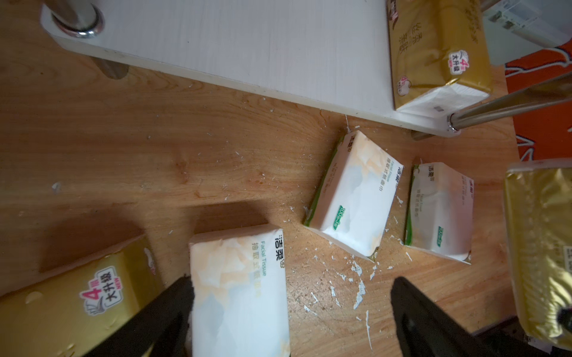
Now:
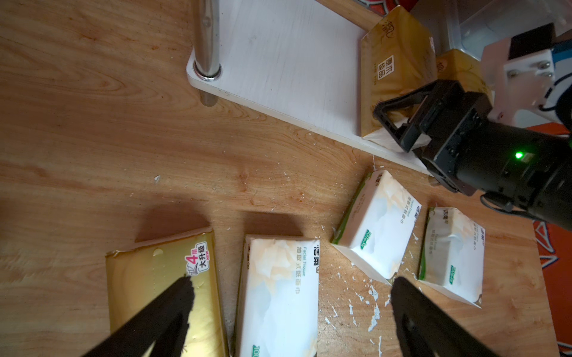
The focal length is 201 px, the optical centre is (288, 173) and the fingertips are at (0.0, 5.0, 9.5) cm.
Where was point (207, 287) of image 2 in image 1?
[122, 323]
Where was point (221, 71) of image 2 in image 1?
[101, 22]
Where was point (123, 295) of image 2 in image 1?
out of view
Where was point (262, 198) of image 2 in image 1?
[210, 187]
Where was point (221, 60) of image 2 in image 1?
[101, 4]
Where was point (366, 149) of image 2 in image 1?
[333, 108]
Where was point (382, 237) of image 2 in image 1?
[359, 211]
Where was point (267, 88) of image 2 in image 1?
[183, 42]
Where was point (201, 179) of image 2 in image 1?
[122, 177]
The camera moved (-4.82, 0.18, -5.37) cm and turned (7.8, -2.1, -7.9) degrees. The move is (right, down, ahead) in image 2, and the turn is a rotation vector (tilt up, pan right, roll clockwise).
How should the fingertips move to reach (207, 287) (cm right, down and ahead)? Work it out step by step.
Match in image 1: (122, 323)
Lens distortion: small
Without the rotation = (122, 323) rotated by (-7.8, 2.1, 7.9) degrees = (94, 337)
Parallax in x = 94 − 207 = -113 px
Pixels from centre = 94 − 288 = -194 px
Depth = (focal length × move right − pixels from centre × move ahead) / parallax = (201 × (-4.82) − (-194) × (-5.37)) / (-113) = (-968.82 − 1041.78) / (-113) = -2010.6 / (-113) = 17.8 cm
Right of the camera ≈ -7.2 cm
Down from the camera ≈ 9.5 cm
Offset = (right, down, depth) − fingertips = (-7.2, 9.5, 17.8) − (0.0, 5.0, 9.5) = (-7.2, 4.5, 8.3) cm
Between the fingers? no
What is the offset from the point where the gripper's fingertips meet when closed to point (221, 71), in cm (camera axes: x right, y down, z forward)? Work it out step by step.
Match in image 1: (101, 22)
Lens distortion: small
Without the rotation = (101, 22) rotated by (-7.8, 2.1, 7.9) degrees = (148, 44)
Parallax in x = 148 − 221 = -73 px
Pixels from centre = 148 − 288 = -140 px
Depth = (focal length × move right − pixels from centre × move ahead) / parallax = (201 × (-4.82) − (-140) × (-5.37)) / (-73) = (-968.82 − 751.8) / (-73) = -1720.62 / (-73) = 23.6 cm
Right of the camera ≈ -7.9 cm
Down from the camera ≈ -11.2 cm
Offset = (right, down, depth) − fingertips = (-7.9, -11.2, 23.6) − (0.0, 5.0, 9.5) = (-7.9, -16.2, 14.1) cm
Between the fingers? no
